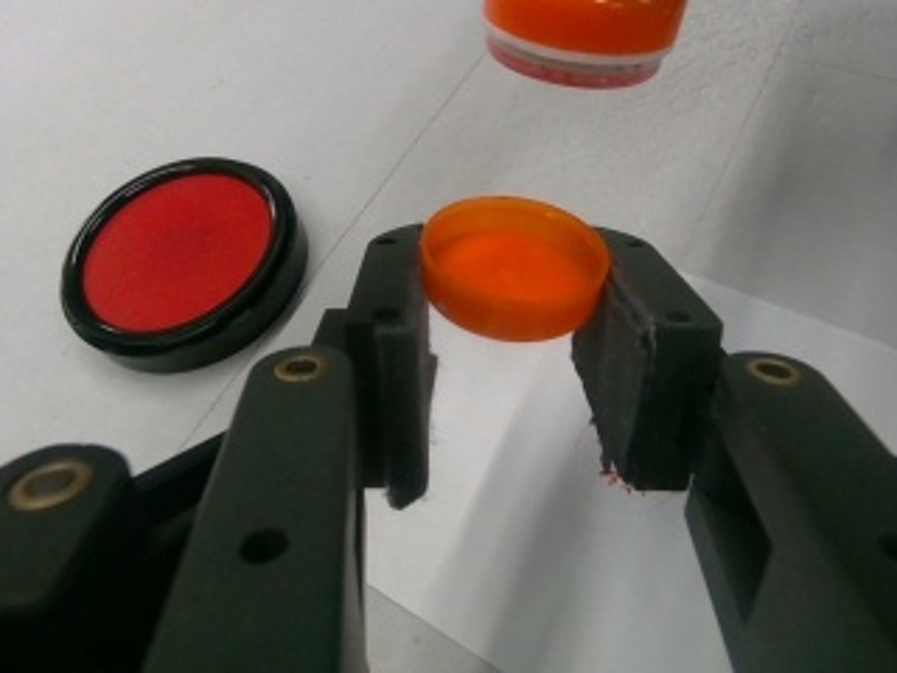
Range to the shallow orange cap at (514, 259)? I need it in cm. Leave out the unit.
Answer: 8.4
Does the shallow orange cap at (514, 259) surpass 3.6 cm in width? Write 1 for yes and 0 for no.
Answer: 0
